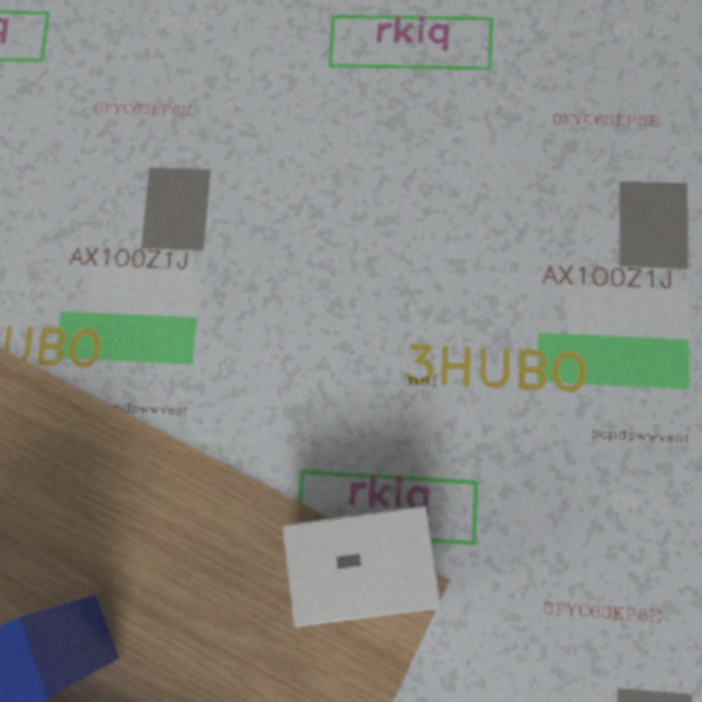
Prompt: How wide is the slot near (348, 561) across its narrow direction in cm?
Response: 0.5

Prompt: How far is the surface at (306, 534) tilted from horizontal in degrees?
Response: 0

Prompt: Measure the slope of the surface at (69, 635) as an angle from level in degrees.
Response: 90

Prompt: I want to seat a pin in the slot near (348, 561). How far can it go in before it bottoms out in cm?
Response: 0.6

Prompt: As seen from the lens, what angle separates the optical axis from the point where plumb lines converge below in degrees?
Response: 11

